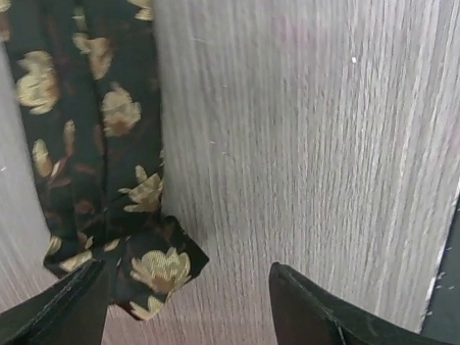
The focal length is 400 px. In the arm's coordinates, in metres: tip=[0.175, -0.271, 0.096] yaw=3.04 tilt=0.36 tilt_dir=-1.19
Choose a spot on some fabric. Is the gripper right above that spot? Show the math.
Fabric: pixel (75, 31)
Where the gripper would land: (215, 175)
Error right in the picture: about -0.068 m
Error up in the picture: about 0.072 m
Picture right, in the arm's axes = (cos(yaw), sin(yaw)) = (cos(3.04), sin(3.04)) = (-0.995, 0.101)
Picture up, in the arm's axes = (-sin(yaw), cos(yaw)) = (-0.101, -0.995)
Move = error right * picture right + error up * picture up = -0.068 * (-0.995, 0.101) + 0.072 * (-0.101, -0.995) = (0.060, -0.079) m
Goal = tip + move = (0.175, -0.271) + (0.060, -0.079) = (0.235, -0.350) m
Length of the move = sqrt(0.060^2 + (-0.079)^2) = 0.099 m
Lined up (within 0.02 m)? 0.099 >= 0.02, so no
